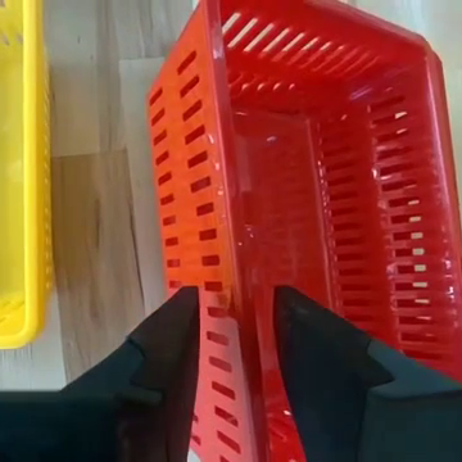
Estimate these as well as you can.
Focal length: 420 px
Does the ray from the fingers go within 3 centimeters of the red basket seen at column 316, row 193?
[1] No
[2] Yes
1
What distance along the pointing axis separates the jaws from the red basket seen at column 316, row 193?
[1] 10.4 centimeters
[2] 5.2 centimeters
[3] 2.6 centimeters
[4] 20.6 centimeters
1
